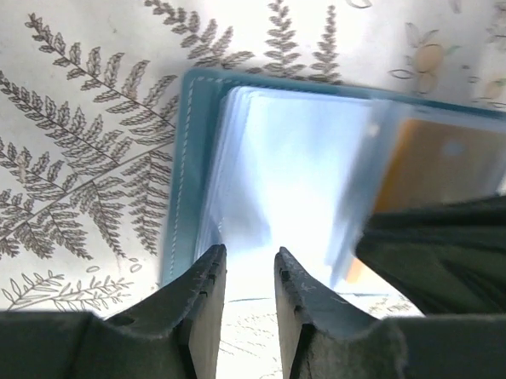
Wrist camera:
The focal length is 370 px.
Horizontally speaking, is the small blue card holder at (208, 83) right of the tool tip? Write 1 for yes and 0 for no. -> 0
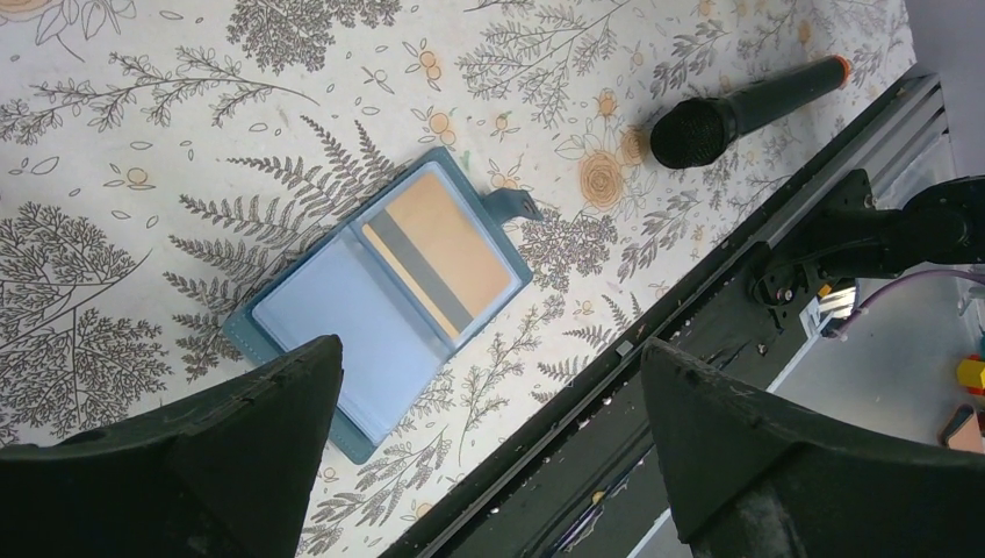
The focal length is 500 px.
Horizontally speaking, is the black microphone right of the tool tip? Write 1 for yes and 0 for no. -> 1
